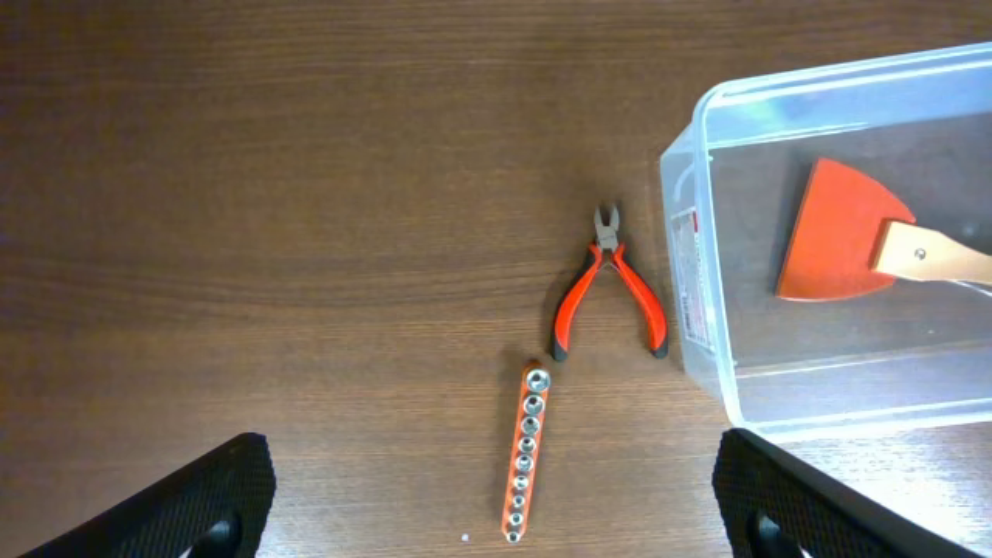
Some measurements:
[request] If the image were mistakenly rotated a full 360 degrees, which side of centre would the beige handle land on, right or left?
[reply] right
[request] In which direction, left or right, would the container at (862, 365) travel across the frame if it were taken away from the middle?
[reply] right
